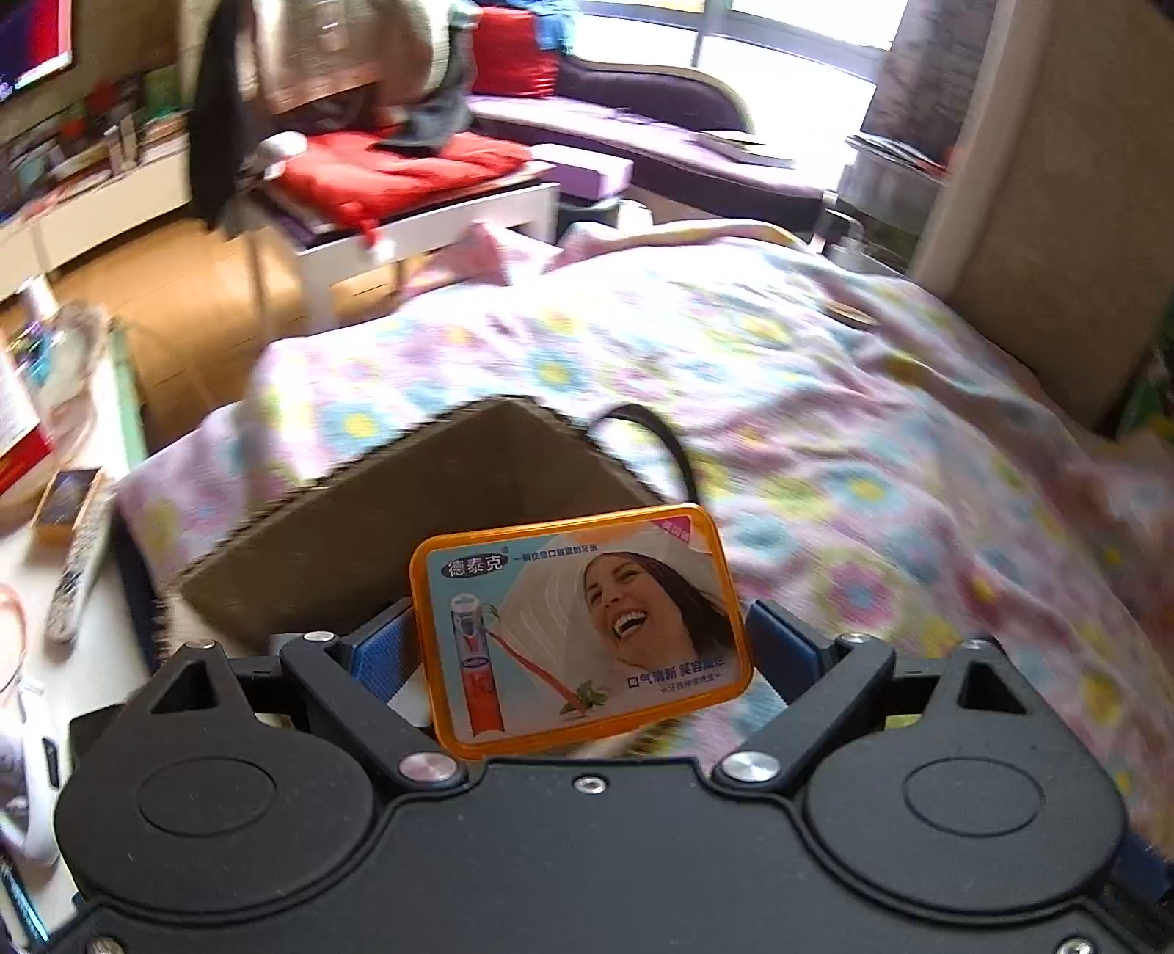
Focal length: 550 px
What depth direction, closer to the camera or farther from it, takes the printed toothpaste label to the dark handle? -> farther
Does the width of the printed toothpaste label exceed 4.6 inches? Reply YES or NO. -> NO
To get to the dark handle, does the printed toothpaste label need to travel up or down in the frame? -> up
